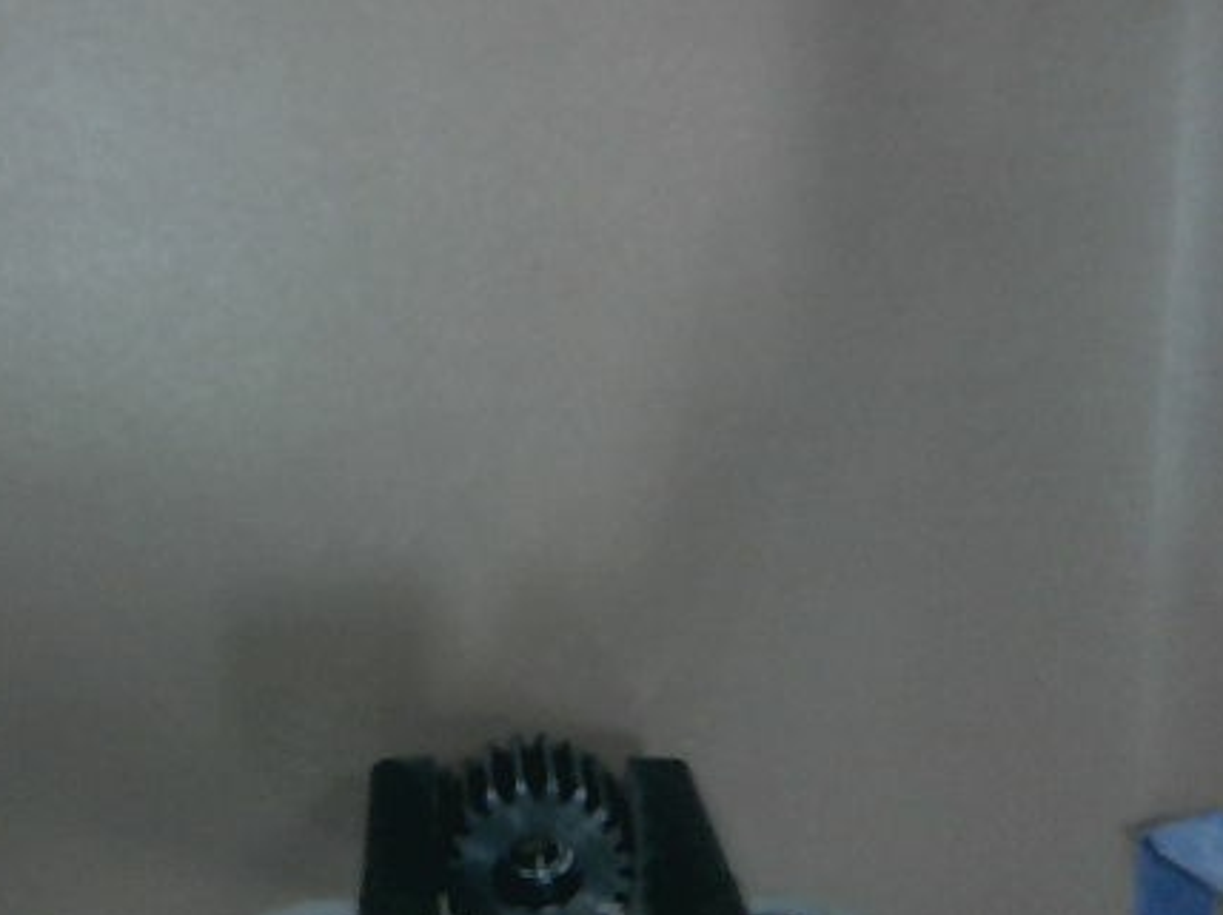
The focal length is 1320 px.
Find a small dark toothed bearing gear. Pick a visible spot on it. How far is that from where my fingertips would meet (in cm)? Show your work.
Where the fingertips would meet: at (529, 841), depth ≈ 16.0 cm
Small dark toothed bearing gear: at (543, 867), depth ≈ 13.9 cm
Forward = object depth − fingertip depth = 13.9 − 16.0 = -2.1 cm
Right of the fingertips ≈ 0.0 cm
Down from the fingertips ≈ -0.5 cm
Straight-line distance = √(forward² + right² + down²) = √((-2.1)² + 0.0² + (-0.5)²) = 2.2 cm
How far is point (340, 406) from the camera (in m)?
0.149
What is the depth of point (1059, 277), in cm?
14.6
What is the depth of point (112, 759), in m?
0.158
